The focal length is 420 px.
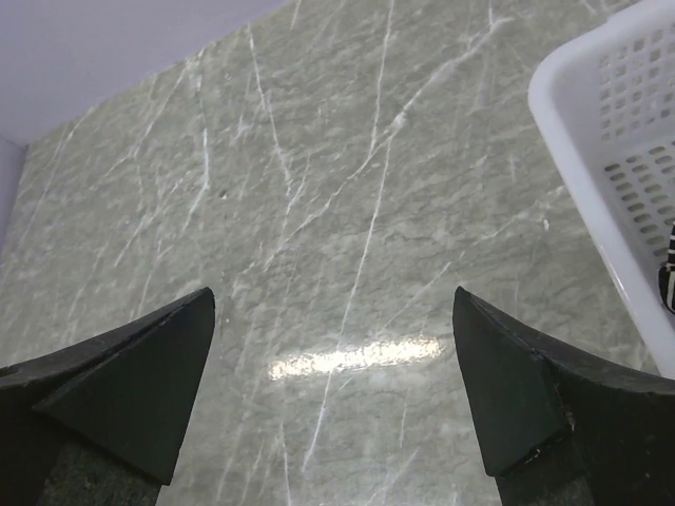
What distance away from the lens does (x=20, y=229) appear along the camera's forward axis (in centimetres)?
71.5

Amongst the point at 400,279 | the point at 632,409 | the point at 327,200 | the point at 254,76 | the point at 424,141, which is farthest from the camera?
the point at 254,76

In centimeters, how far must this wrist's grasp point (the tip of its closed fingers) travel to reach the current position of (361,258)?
25.5

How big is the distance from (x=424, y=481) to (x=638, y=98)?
320 millimetres

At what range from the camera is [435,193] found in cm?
39.1

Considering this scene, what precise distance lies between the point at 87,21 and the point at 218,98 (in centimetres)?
23.1

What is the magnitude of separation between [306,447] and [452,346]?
0.159 metres

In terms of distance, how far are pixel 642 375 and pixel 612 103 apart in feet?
0.904

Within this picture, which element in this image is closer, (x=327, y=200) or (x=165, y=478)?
(x=165, y=478)

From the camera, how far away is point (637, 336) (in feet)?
0.944

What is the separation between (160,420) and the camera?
109mm

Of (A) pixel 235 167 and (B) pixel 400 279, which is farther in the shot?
(A) pixel 235 167

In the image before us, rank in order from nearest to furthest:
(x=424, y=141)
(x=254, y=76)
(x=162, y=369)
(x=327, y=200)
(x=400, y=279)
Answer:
(x=162, y=369) → (x=400, y=279) → (x=424, y=141) → (x=327, y=200) → (x=254, y=76)

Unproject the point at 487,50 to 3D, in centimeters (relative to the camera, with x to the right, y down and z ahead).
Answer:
(14.4, -20.4, 41.6)

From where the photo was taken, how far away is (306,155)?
47.7 cm

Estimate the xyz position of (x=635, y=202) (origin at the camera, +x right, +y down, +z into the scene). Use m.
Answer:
(0.217, -0.036, 0.307)

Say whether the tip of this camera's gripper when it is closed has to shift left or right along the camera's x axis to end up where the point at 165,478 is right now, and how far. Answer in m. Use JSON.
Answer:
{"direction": "left", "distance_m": 0.044}

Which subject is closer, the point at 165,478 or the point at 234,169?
the point at 165,478

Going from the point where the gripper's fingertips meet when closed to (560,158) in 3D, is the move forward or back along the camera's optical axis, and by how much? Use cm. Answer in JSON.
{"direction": "forward", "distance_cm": 9.6}

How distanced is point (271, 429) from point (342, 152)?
0.292m

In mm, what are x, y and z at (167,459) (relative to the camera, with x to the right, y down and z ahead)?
(-49, 57, 112)

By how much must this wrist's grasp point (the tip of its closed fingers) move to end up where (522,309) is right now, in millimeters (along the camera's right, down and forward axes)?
(145, 28, 176)

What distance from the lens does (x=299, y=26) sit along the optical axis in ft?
1.825

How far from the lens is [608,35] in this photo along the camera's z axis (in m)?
0.255

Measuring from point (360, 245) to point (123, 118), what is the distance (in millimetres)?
515

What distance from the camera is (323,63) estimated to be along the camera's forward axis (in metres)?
0.514

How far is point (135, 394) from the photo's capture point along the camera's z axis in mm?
96
